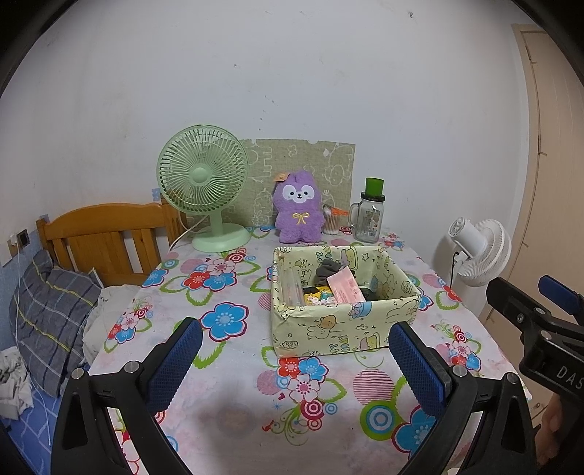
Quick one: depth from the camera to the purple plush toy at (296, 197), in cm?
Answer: 61.1 centimeters
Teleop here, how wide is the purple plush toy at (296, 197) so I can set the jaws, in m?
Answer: 0.127 meters
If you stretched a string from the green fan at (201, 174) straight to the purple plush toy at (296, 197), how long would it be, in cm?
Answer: 27.5 centimeters
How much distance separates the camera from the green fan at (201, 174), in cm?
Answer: 42.9 centimeters
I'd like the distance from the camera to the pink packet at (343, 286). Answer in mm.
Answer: 332 millimeters
